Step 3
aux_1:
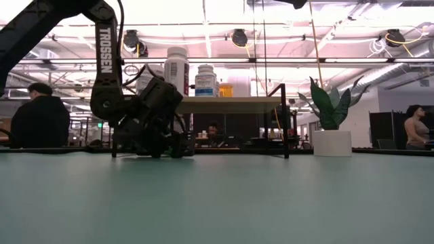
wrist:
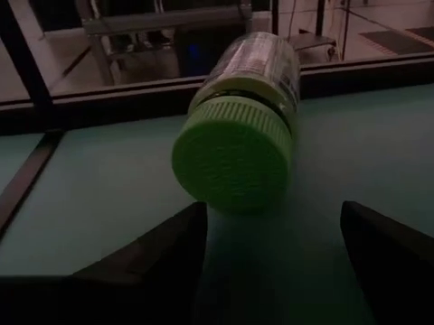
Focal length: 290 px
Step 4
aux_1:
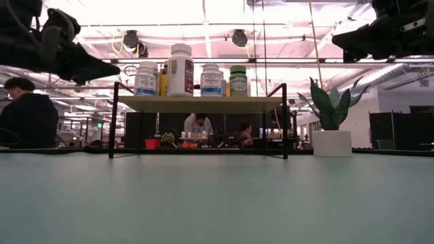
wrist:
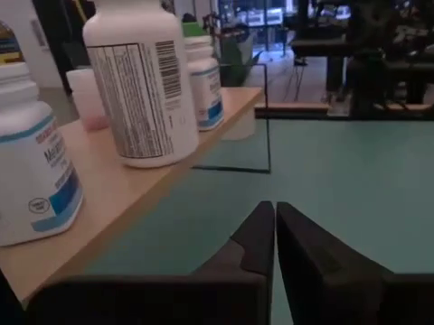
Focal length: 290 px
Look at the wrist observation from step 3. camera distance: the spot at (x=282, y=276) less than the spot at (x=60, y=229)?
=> yes
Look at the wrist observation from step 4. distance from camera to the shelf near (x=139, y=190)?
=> roughly 194 millimeters
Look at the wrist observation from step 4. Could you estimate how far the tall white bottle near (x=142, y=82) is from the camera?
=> roughly 196 millimeters
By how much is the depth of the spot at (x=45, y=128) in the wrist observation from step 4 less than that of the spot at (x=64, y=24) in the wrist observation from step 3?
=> 3475 millimeters
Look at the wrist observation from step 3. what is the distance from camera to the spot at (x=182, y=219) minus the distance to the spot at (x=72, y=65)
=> roughly -2840 millimeters
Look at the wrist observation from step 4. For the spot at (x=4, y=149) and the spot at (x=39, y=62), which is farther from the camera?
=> the spot at (x=39, y=62)
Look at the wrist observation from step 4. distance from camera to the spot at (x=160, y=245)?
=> roughly 373 millimeters
